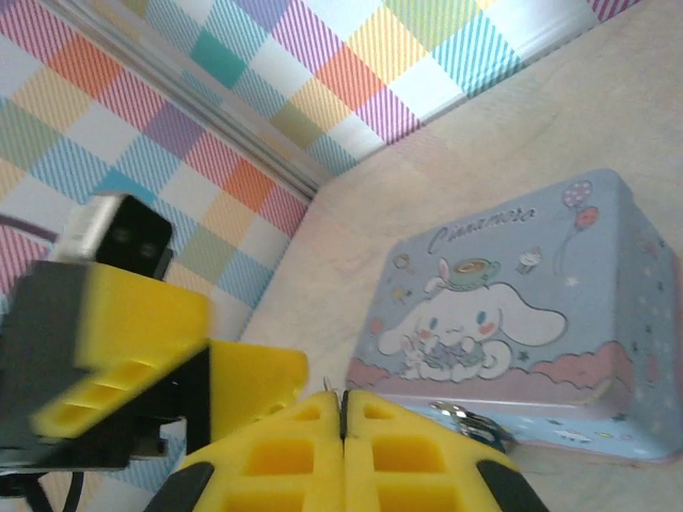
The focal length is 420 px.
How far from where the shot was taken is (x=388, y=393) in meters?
0.251

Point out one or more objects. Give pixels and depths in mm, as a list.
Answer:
- padlock [470, 419]: 227 mm

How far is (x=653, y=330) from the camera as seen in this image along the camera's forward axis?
191 millimetres

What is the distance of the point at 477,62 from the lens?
1.766ft

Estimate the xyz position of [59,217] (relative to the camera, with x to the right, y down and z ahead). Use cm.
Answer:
(-45.0, -6.6, 67.5)

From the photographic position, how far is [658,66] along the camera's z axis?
333mm

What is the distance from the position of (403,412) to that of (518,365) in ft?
0.447

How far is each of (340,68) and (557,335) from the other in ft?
1.849

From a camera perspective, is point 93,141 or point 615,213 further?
point 93,141

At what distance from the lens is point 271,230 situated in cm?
88.8

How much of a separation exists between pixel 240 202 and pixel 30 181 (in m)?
0.352

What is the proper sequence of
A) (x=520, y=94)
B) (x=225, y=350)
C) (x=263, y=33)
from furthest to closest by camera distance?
1. (x=263, y=33)
2. (x=520, y=94)
3. (x=225, y=350)

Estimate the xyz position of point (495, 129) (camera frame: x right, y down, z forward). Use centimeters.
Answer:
(17.9, -14.4, 47.0)

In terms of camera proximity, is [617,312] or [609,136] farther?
[609,136]

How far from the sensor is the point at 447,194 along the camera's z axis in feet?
1.553

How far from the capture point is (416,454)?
73 mm

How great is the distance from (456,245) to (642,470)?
0.500ft

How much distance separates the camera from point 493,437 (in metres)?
0.234
